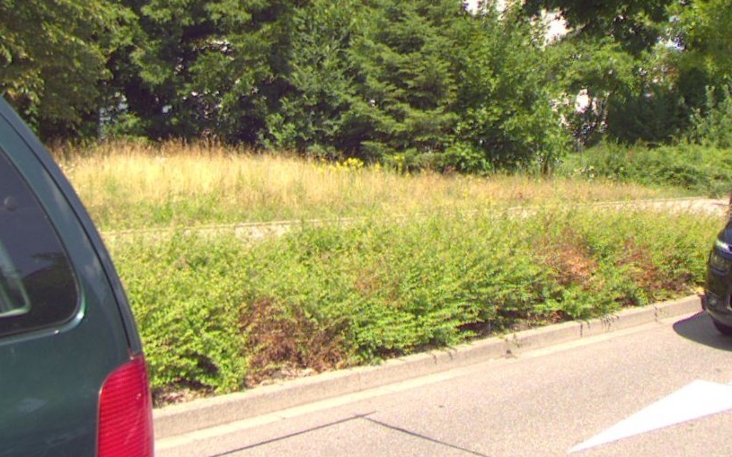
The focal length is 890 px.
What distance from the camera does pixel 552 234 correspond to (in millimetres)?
8246

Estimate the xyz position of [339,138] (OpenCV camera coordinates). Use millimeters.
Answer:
(-806, -2585, 26594)

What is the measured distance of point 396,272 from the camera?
6502 mm

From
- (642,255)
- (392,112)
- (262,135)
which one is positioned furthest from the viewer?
(262,135)

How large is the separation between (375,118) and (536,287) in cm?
1515

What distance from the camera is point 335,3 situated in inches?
1055

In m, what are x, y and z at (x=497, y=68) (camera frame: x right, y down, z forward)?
(3.40, -4.02, 23.42)

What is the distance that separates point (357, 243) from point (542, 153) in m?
16.9

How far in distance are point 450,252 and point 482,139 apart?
18674mm

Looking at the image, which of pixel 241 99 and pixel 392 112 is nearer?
pixel 392 112

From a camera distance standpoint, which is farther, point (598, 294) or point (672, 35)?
point (672, 35)

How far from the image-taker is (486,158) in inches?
897

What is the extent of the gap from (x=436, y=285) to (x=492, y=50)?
1734cm

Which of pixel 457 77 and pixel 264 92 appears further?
pixel 264 92

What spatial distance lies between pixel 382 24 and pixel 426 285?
18037mm

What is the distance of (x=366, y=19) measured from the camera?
89.8 feet

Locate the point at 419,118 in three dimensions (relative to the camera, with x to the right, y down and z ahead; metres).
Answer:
(1.35, -2.69, 22.64)

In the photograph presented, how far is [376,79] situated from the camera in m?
22.8

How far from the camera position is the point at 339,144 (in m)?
27.0

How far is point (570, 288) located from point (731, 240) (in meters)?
1.32

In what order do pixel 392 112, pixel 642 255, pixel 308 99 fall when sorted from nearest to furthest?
pixel 642 255 → pixel 392 112 → pixel 308 99

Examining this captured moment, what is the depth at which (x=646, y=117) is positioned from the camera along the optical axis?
31848 mm

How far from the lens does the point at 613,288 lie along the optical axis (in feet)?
26.7
